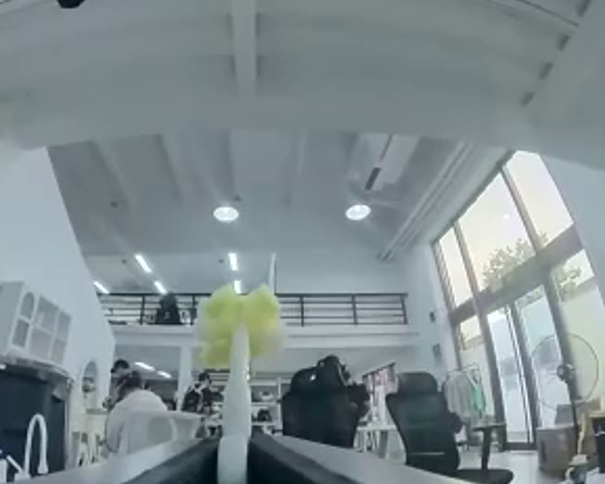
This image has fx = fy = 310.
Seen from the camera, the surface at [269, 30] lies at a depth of 146cm.
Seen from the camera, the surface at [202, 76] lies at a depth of 158cm.
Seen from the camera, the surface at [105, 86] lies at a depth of 149cm.
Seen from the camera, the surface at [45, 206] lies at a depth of 279cm.
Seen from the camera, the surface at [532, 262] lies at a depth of 419cm.
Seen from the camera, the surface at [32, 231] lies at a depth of 254cm.
